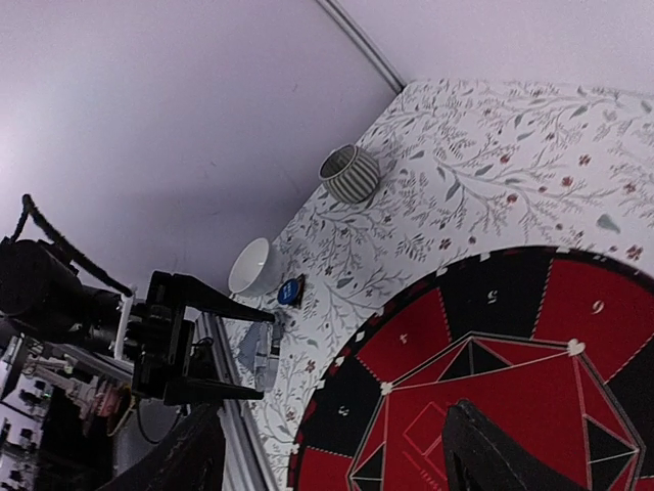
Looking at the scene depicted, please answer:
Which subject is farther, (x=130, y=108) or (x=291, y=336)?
(x=130, y=108)

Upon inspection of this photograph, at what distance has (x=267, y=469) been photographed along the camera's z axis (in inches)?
16.12

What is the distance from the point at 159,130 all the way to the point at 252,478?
0.66m

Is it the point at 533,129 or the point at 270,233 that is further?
the point at 270,233

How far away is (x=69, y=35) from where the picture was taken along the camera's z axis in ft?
1.58

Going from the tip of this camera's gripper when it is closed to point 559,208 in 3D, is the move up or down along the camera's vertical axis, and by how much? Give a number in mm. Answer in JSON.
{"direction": "up", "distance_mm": 93}

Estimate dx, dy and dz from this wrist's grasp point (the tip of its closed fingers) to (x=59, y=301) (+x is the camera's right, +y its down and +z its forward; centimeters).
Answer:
(-18.7, -1.3, 9.6)

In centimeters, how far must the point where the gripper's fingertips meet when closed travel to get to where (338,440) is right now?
32.6

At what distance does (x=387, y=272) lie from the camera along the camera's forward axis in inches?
18.67

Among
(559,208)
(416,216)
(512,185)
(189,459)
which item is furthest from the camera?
(416,216)

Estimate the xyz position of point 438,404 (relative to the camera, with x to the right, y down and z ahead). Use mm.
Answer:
(111, 162, 314)

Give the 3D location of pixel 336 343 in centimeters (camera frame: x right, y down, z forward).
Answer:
(1.1, 13.6, 46.6)

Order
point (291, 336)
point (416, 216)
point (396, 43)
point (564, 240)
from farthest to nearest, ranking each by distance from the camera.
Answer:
point (396, 43) > point (291, 336) > point (416, 216) > point (564, 240)

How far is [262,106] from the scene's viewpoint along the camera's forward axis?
0.71 m

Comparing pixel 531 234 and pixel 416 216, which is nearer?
pixel 531 234

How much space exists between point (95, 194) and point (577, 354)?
2.768 ft

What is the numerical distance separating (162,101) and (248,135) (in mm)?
202

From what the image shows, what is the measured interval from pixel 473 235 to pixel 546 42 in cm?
30.7

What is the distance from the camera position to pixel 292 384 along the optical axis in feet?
1.56

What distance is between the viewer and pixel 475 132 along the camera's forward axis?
0.50m

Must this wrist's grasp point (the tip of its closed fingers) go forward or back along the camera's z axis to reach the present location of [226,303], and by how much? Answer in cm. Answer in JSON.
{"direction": "forward", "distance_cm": 17.2}

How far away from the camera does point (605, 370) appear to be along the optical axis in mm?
217

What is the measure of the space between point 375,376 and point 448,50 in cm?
57.3

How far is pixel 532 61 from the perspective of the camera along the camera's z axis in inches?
16.73

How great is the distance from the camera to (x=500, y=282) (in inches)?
13.48

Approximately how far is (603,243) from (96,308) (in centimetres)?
47.0

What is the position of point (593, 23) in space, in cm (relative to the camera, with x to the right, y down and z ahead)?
(32.3, -27.0, 28.0)
